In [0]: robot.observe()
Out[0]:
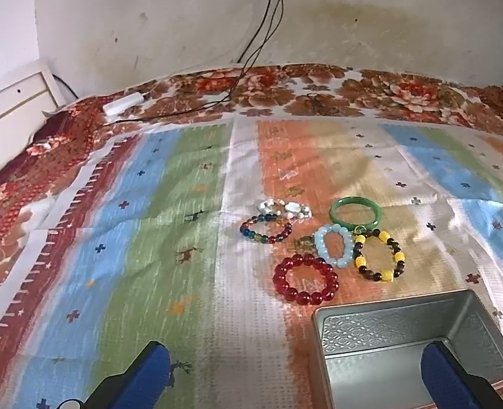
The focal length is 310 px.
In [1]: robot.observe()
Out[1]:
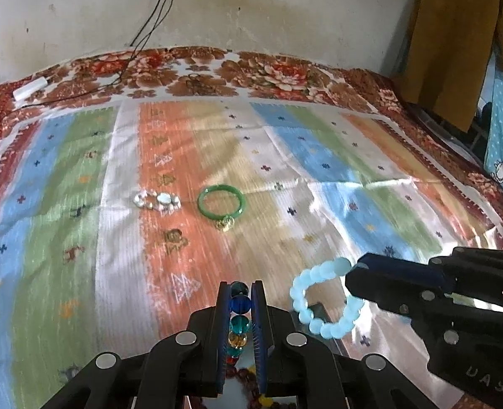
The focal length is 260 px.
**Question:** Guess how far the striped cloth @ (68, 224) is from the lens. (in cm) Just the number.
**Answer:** 30.3

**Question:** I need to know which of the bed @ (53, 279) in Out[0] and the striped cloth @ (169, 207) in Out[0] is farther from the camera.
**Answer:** striped cloth

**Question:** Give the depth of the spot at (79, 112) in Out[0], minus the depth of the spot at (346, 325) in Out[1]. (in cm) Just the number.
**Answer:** 77.7

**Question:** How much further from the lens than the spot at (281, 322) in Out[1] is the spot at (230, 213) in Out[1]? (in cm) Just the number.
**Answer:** 29.8

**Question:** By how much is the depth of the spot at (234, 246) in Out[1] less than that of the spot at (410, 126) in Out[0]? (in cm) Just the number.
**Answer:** 41.2

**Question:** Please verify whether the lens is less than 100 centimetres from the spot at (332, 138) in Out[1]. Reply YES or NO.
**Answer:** YES.

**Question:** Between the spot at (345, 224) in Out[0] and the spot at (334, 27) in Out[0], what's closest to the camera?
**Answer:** spot at (345, 224) in Out[0]

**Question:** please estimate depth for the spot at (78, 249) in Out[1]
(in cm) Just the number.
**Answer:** 27.8

